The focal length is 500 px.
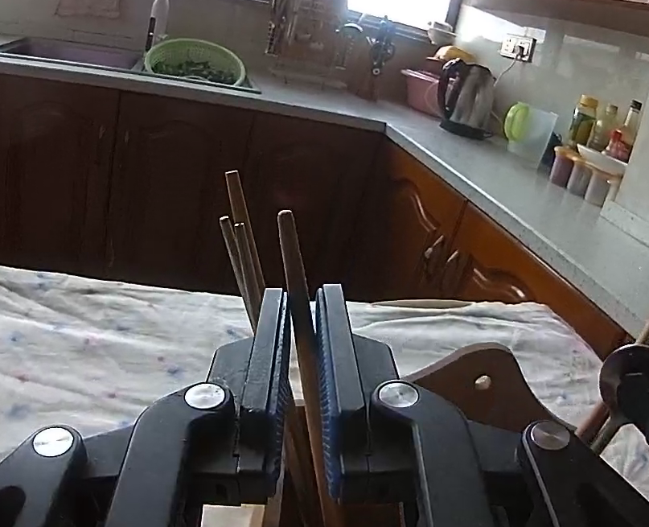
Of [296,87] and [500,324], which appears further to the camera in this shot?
[296,87]

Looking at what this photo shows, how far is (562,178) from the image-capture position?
112.3 cm

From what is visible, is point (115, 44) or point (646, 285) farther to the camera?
point (115, 44)

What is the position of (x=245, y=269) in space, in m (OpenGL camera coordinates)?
(-0.025, -0.002, -0.158)

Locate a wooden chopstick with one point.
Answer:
[301, 291]

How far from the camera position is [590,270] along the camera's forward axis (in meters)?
0.66

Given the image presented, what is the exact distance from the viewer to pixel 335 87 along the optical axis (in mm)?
1627

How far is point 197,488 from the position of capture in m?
0.07

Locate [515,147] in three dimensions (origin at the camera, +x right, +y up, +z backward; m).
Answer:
(0.528, 0.301, -1.270)

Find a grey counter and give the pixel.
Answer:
(482,162)

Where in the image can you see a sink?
(63, 50)

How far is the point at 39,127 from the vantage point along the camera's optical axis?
1080 millimetres

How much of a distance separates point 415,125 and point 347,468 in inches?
55.89

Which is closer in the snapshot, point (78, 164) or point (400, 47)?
point (78, 164)

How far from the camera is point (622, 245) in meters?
0.82

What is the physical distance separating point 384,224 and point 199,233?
50.1 cm

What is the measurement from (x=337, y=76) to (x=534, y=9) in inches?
28.05

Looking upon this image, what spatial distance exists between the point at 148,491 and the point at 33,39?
181.0cm

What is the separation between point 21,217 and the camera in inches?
46.72

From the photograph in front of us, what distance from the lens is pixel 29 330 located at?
1.184 feet
